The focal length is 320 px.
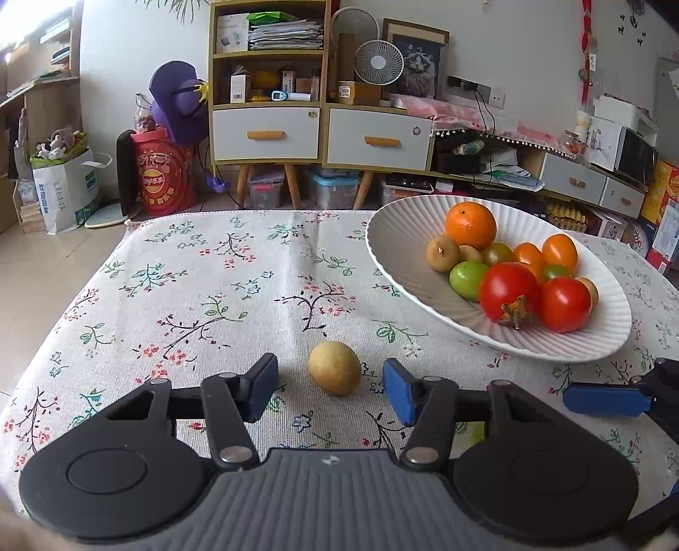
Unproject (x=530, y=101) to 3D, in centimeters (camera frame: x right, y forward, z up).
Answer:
(96.4, 109.0, 90.7)

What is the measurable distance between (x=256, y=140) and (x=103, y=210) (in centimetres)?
79.5

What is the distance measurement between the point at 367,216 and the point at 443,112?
89.9cm

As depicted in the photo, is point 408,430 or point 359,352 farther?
point 359,352

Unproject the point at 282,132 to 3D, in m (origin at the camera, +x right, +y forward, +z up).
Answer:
(-0.156, 0.940, 0.520)

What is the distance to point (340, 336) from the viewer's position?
0.601 feet

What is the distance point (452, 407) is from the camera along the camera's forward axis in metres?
0.080

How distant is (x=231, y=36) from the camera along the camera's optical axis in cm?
75.0

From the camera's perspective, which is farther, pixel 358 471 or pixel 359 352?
pixel 359 352

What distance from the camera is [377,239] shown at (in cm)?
20.7

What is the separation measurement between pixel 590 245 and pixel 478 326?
1.200 feet

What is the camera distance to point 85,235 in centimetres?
97.3

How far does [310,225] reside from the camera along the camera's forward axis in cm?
29.8

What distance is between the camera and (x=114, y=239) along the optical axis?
942 millimetres

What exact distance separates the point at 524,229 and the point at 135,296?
1.113 ft

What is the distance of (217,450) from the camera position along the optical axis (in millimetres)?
60

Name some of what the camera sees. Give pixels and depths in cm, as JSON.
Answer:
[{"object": "small yellow-brown fruit", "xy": [334, 368], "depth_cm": 14.6}, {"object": "flowery cloth", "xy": [191, 288], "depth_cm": 21.6}]

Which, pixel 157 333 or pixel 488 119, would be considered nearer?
pixel 157 333
